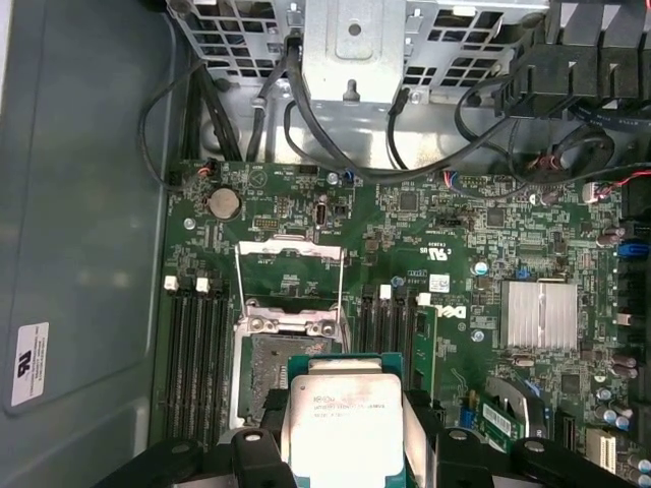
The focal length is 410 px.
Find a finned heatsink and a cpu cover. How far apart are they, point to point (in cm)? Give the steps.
Finned heatsink: at (540, 313), depth ≈ 25.3 cm
Cpu cover: at (293, 320), depth ≈ 25.8 cm
Difference in the image plane ≈ 15.6 cm
Depth difference = 25.8 - 25.3 = 0.5 cm
Distance = √(difference in the image plane² + depth difference²) = √(15.6² + 0.5²) = 15.6 cm
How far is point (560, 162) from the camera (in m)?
0.263
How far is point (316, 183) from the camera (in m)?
0.272
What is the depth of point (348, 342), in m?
0.262
